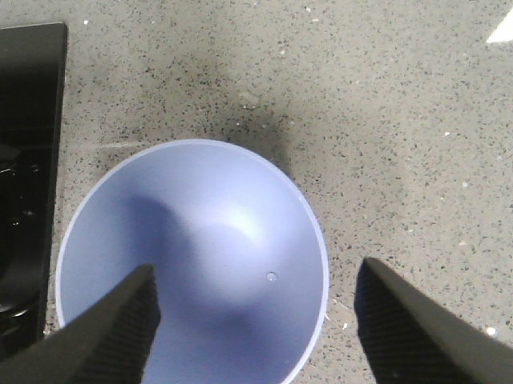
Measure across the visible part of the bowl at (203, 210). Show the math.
Physical size ≈ 14.7 cm
Edges: (58, 261), (326, 261)
Apparent size = 326 − 58 = 268 px
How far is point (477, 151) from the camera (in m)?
0.28
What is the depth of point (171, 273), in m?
0.27
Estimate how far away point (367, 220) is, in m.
0.27
